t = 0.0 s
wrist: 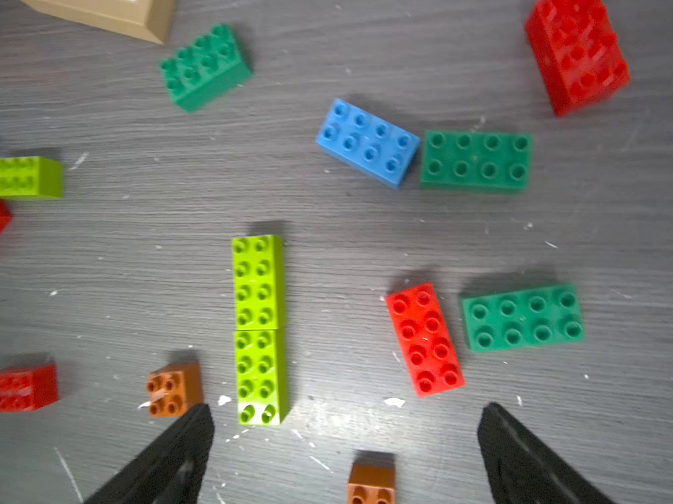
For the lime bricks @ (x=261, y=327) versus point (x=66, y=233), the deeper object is point (x=66, y=233).
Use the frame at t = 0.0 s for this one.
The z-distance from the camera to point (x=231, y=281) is 239 mm.
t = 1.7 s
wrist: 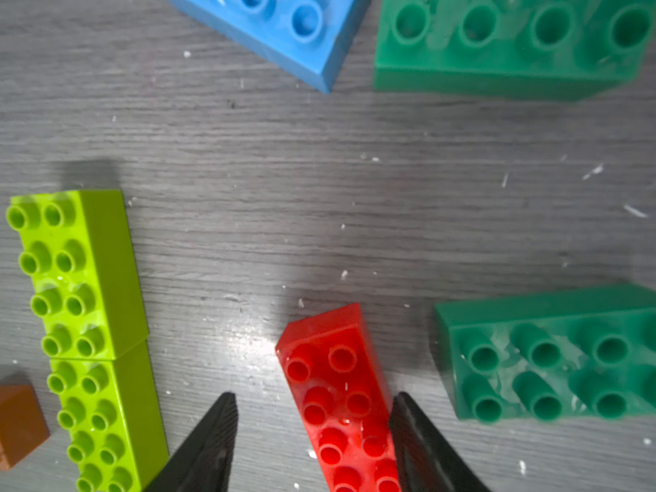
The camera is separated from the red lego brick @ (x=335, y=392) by 91 mm.
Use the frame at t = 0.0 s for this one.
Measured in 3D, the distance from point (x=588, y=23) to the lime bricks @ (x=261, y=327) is 266 mm.
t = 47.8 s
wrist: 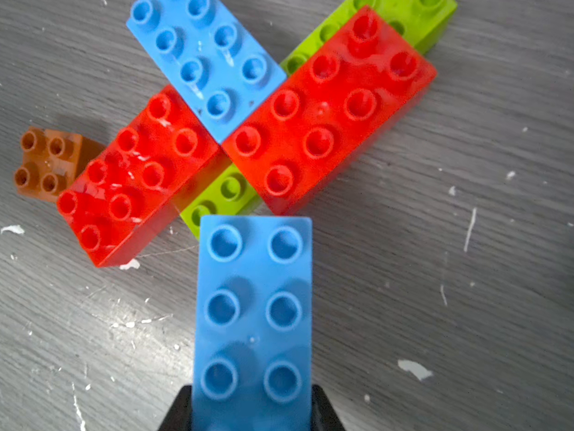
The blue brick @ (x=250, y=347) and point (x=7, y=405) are 175 mm apart.
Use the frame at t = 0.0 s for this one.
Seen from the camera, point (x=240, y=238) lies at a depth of 214 mm.
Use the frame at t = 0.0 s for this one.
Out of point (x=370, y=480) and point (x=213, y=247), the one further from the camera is point (x=213, y=247).
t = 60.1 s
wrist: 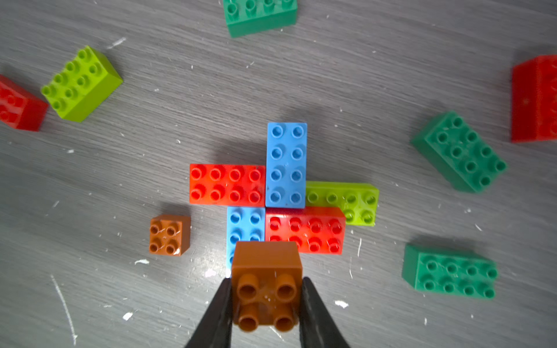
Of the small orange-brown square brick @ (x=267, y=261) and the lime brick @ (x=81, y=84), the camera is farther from the lime brick.
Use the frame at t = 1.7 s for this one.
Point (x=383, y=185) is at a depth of 101 mm.
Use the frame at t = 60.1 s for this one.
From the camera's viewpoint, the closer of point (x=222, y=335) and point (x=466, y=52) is point (x=222, y=335).
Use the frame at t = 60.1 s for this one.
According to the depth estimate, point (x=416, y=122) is 179 mm from the camera.
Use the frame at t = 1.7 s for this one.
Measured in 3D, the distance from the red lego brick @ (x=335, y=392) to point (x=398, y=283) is 43 mm.
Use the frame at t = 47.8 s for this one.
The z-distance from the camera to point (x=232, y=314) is 79 mm.
